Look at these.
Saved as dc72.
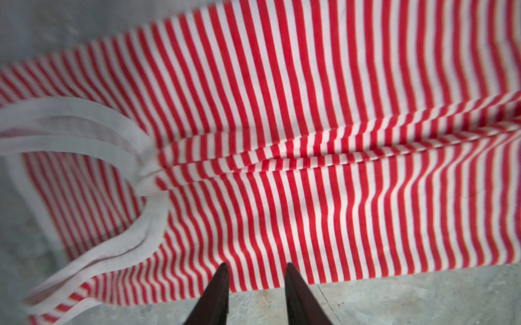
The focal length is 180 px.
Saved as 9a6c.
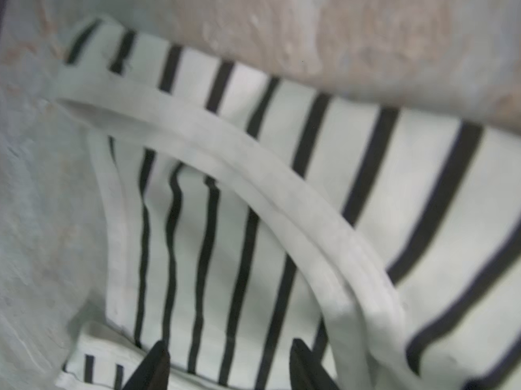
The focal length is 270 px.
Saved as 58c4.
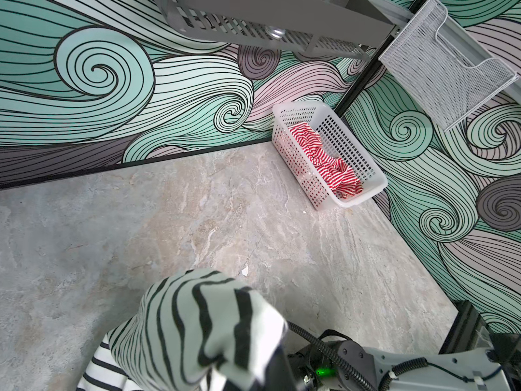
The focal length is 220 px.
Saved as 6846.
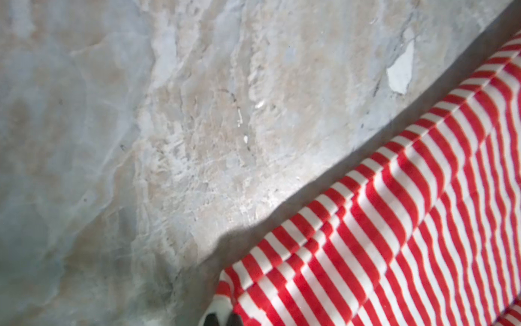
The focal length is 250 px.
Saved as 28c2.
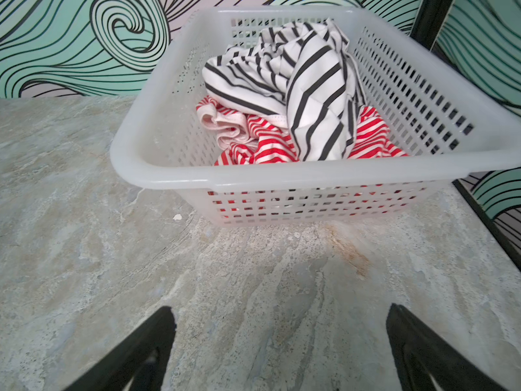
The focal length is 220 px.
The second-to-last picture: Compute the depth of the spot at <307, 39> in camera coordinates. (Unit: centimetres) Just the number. 10.3
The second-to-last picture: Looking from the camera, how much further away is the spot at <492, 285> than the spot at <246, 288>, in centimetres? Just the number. 8.4
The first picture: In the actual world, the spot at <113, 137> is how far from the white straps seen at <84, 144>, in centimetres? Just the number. 2.7
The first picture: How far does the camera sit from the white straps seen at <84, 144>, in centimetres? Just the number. 15.1
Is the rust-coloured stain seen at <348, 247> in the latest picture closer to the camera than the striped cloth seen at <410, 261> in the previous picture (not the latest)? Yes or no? No.
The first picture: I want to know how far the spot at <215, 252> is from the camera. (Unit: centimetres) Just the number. 16.6
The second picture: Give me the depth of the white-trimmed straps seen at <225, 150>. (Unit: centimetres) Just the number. 10.0
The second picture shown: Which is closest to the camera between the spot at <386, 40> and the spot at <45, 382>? spot at <386, 40>
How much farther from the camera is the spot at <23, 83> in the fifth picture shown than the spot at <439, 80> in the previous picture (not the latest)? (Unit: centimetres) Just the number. 26.7
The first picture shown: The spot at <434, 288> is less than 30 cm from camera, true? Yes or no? Yes.
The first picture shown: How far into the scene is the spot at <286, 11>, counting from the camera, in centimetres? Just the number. 11.6
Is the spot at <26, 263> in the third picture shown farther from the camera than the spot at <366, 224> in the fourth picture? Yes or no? Yes.
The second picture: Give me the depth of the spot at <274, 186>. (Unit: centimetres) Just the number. 9.9
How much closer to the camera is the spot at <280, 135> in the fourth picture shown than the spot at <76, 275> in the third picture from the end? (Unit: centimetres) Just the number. 24.7
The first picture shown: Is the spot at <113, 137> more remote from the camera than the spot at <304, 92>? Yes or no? Yes.
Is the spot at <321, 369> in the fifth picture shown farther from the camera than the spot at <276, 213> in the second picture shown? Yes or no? Yes.
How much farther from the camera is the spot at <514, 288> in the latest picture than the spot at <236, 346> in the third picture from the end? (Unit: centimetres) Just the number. 10.5
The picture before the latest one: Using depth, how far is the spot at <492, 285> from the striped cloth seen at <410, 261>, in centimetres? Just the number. 8.5
